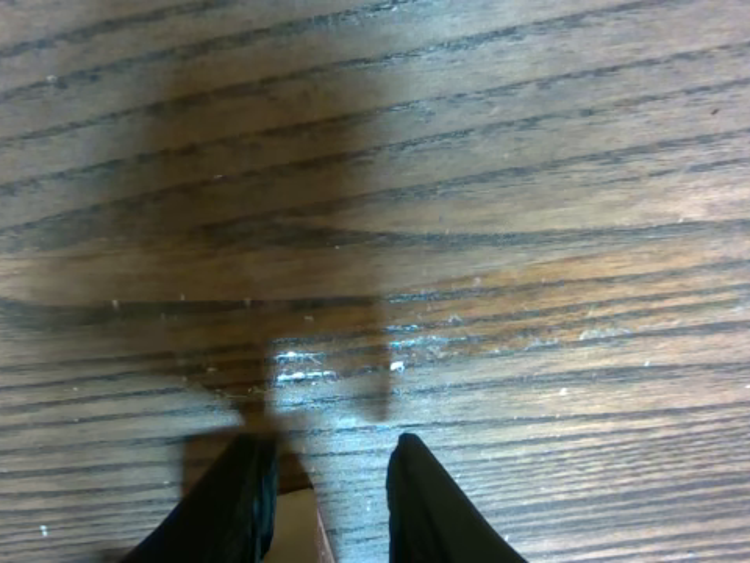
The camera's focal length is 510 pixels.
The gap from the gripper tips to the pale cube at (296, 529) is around 18 mm.
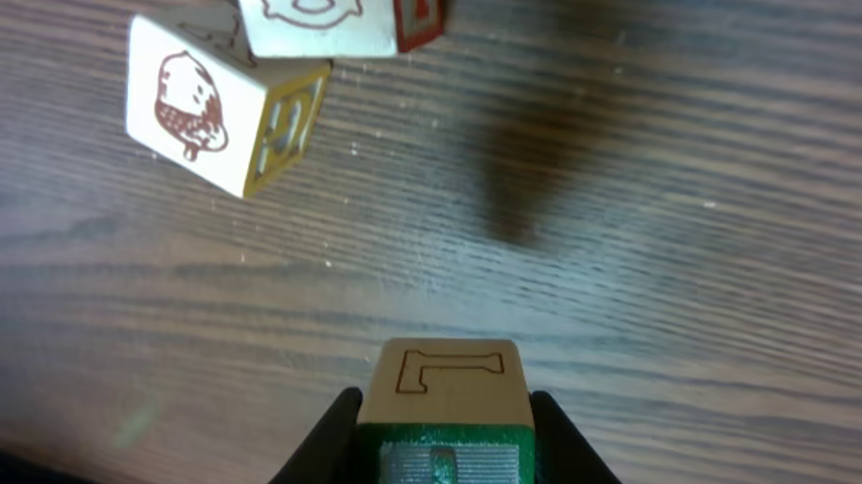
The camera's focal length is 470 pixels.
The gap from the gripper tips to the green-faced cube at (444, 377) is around 11 mm.
